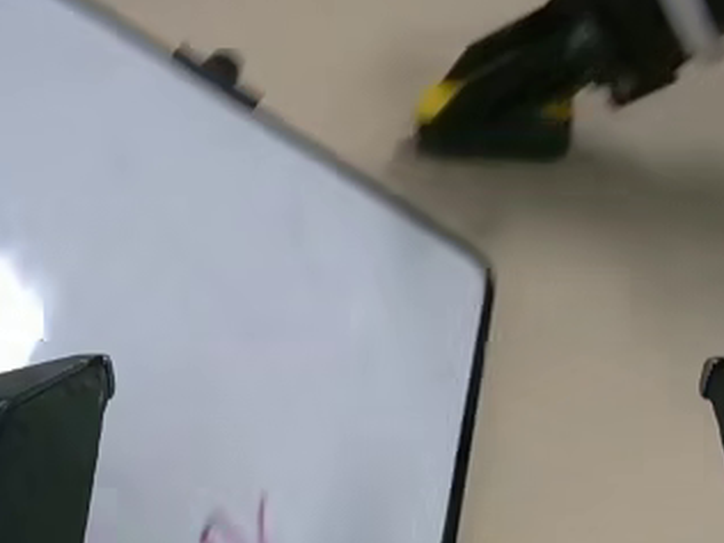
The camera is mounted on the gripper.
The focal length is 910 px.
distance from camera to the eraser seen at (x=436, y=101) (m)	0.400
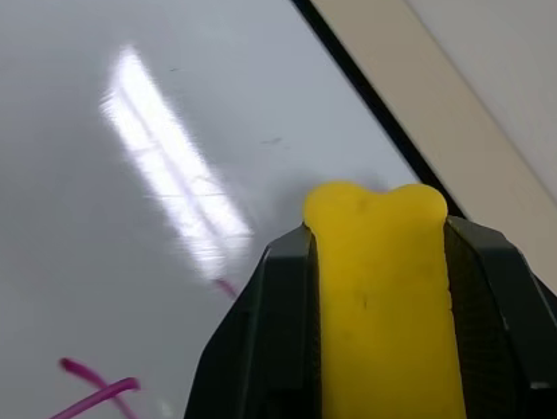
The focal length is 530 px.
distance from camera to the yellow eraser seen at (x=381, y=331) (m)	0.085
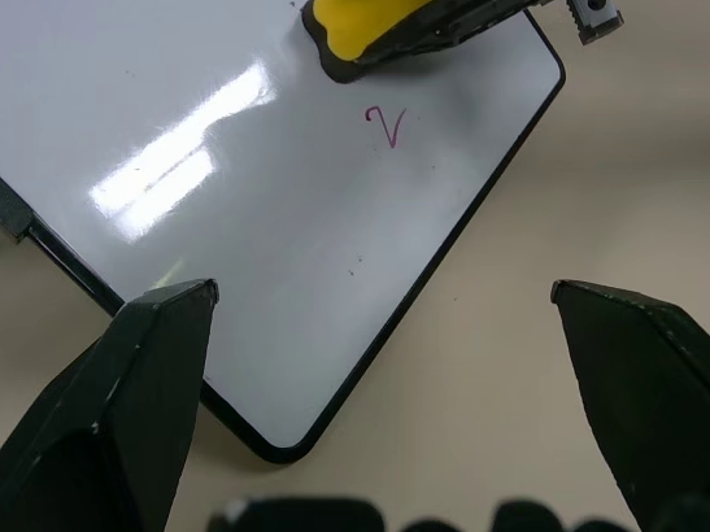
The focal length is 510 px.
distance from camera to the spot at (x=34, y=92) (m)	0.141
